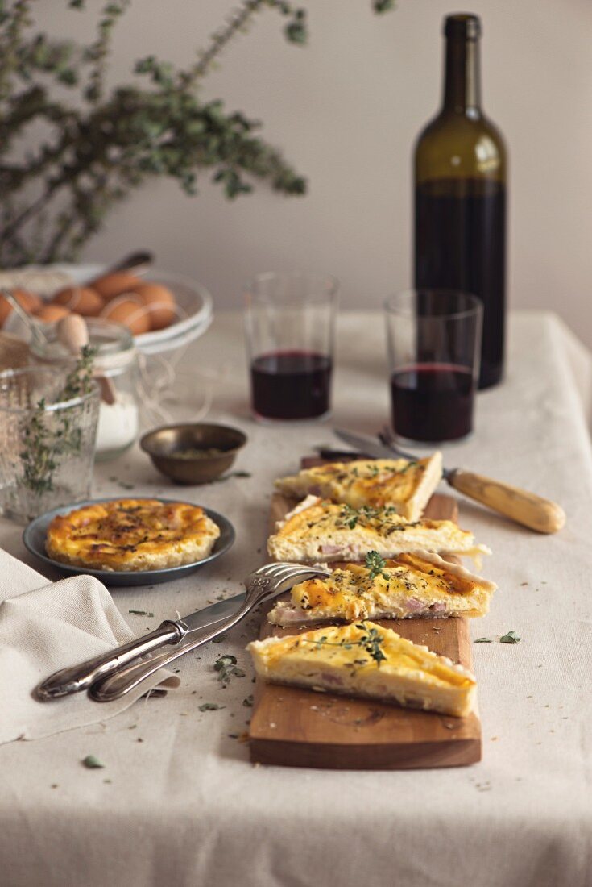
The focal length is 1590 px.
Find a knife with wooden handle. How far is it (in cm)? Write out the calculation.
Pixel: (477, 487)
Edge pixels: (335, 428), (564, 524)
Size in pixels = √((564 - 335)² + (524 - 428)²) = 248 px
Physical size ≈ 17.1 cm
Depth = focal length · physical size / size in pixels = 1590 · 17.1 / 248 = 109.6 cm
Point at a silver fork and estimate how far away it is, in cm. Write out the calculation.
Pixel: (200, 636)
Edge pixels: (92, 698), (324, 567)
Size in pixels = √((324 - 92)² + (698 - 567)²) = 266 px
Physical size ≈ 15.4 cm
Depth = focal length · physical size / size in pixels = 1590 · 15.4 / 266 = 92.1 cm
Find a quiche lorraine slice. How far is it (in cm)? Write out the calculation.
Pixel: (387, 592)
Edge pixels: (270, 611), (493, 583)
Size in pixels = √((493 - 270)² + (611 - 583)²) = 225 px
Physical size ≈ 13.0 cm
Depth = focal length · physical size / size in pixels = 1590 · 13.0 / 225 = 91.9 cm
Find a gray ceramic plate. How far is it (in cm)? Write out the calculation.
Pixel: (122, 576)
Edge pixels: (25, 547), (227, 550)
Size in pixels = √((227 - 25)² + (550 - 547)²) = 202 px
Physical size ≈ 12.9 cm
Depth = focal length · physical size / size in pixels = 1590 · 12.9 / 202 = 101.5 cm
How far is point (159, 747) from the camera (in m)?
0.834
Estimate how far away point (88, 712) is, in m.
0.855
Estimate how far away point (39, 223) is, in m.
1.779
